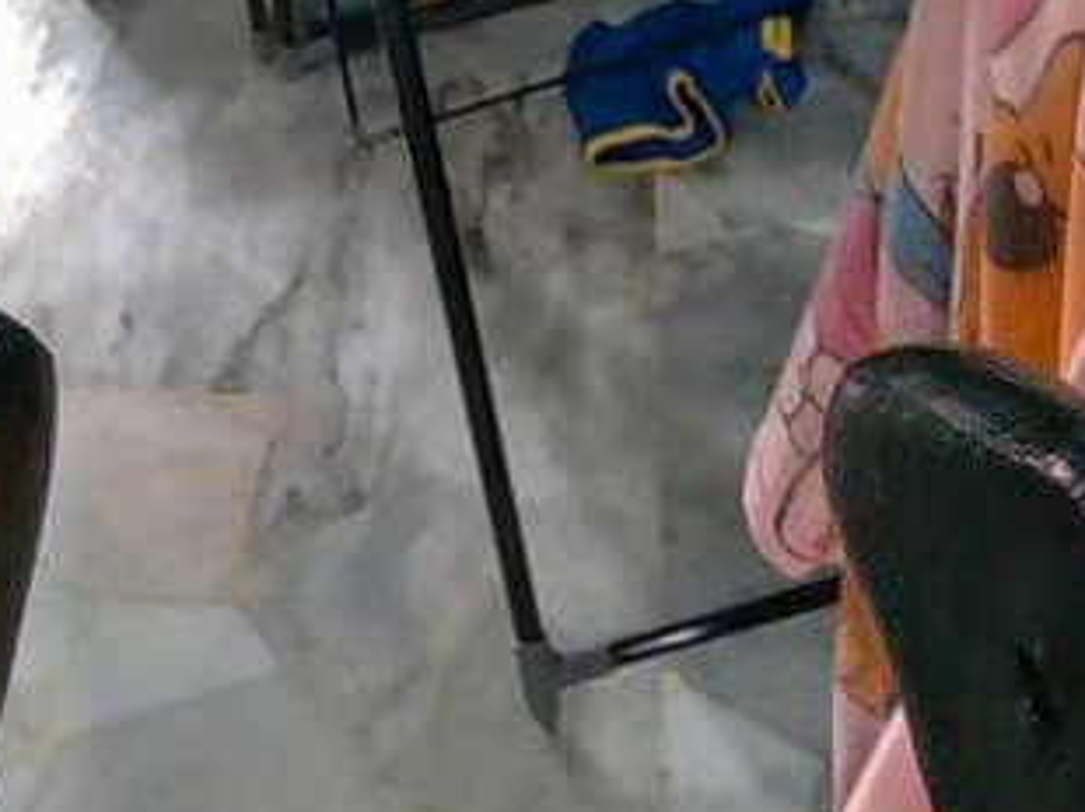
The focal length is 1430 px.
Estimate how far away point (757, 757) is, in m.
0.853
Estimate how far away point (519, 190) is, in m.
1.255
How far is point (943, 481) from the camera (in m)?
0.086
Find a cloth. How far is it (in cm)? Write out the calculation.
Location: (659, 82)
Endpoints: (571, 116), (795, 47)
Span in pixels = sqrt((795 - 571)**2 + (116 - 47)**2) = 234 px
Physical span ~ 21.1 cm
Depth = focal length * physical span / span in pixels = 1430 * 21.1 / 234 = 128.9 cm
